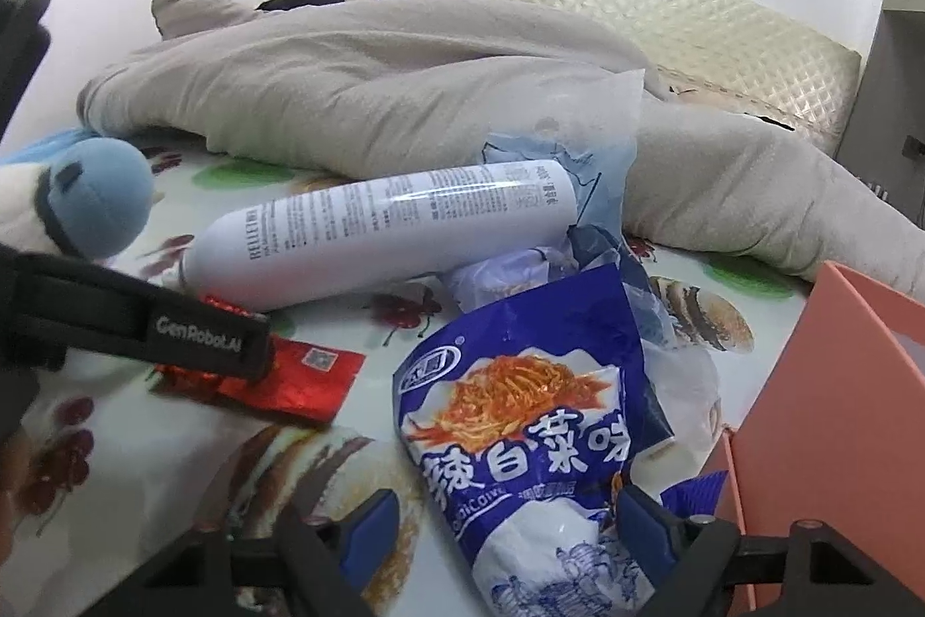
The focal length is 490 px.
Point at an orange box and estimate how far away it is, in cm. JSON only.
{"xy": [876, 435], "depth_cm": 9.8}
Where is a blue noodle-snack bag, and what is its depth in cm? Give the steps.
Pixel: (519, 409)
Edge pixels: (439, 506), (642, 438)
Apparent span = √((642 - 439)² + (506 - 438)²) = 214 px
True span ≈ 8.0 cm
Depth = focal length · true span / apparent span = 490 · 8.0 / 214 = 18.3 cm
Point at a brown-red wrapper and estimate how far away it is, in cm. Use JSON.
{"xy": [306, 382], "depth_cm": 20.9}
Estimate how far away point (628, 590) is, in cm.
13.6
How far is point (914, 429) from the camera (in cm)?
8.4
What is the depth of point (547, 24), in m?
0.491
